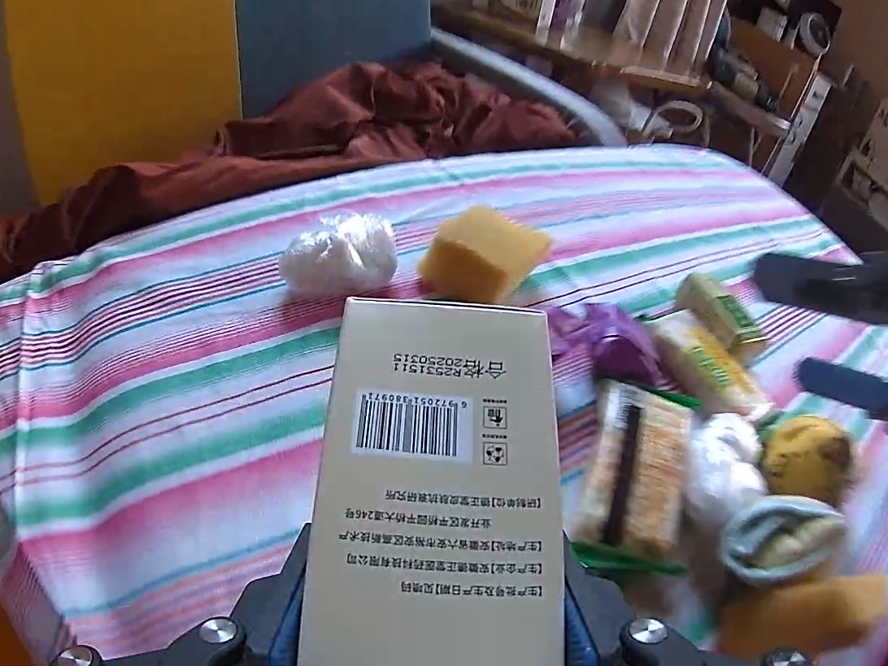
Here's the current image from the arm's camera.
- What's the physical length of the barcode? I need it in millimeters. Number only.
= 24
- closer to camera: the barcode or the maroon cloth?
= barcode
- How far away does the striped tablecloth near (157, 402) sit from the point where this was shot? I need it in millimeters. Number only.
= 224
